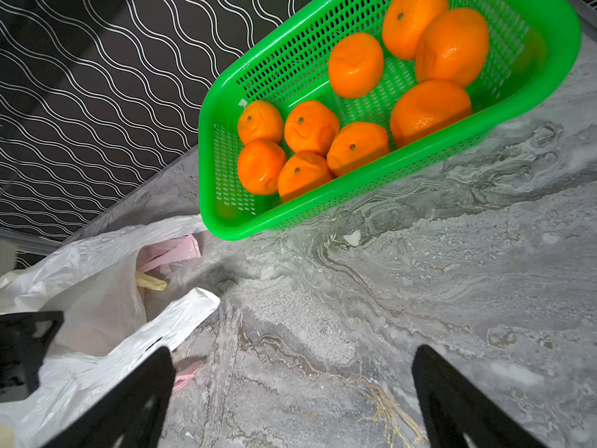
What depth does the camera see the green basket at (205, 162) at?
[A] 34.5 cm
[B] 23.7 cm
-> [A] 34.5 cm
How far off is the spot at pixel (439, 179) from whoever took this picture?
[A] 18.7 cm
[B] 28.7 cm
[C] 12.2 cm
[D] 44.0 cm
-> [B] 28.7 cm
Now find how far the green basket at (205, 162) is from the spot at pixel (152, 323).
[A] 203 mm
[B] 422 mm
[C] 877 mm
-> [A] 203 mm
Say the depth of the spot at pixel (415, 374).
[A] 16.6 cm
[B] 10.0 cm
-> [B] 10.0 cm
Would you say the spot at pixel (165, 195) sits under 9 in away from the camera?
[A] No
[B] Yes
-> [A] No
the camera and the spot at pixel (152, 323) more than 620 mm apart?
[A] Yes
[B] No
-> [B] No
